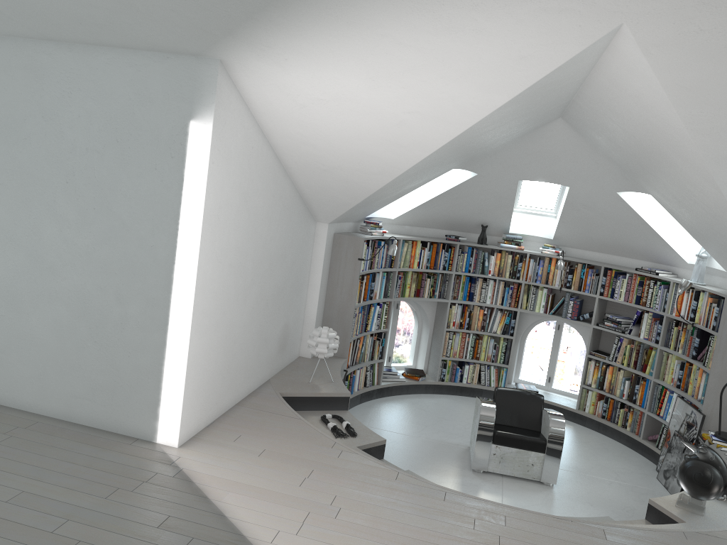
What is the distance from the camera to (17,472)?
12.2ft

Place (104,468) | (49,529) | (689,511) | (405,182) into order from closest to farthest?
(49,529) → (104,468) → (689,511) → (405,182)

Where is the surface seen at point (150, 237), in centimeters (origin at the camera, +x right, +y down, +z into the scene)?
(-143, -11, 422)

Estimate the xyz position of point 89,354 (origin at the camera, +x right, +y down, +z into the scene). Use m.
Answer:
(-1.91, 0.70, 4.39)

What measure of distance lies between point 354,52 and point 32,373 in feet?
10.5

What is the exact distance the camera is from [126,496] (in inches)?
142

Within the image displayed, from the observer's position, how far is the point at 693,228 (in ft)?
20.0

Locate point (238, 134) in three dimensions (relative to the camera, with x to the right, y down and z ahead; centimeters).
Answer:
(-88, -84, 444)

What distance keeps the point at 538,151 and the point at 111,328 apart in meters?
4.67

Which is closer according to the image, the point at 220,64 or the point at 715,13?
the point at 715,13

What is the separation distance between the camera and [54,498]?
3.50m

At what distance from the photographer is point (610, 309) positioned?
8015mm

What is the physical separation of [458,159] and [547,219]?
2855mm

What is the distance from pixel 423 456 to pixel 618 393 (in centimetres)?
279

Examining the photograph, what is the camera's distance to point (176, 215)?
164 inches

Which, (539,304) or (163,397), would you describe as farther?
(539,304)

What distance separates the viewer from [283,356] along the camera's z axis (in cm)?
629

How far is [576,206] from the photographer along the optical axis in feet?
24.5

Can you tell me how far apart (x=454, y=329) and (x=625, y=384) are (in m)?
2.16

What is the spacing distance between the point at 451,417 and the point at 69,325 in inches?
185

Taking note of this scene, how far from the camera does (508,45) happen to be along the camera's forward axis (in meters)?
3.27

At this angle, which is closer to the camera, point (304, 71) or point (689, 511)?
point (304, 71)

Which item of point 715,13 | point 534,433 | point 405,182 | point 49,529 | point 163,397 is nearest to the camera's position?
point 715,13
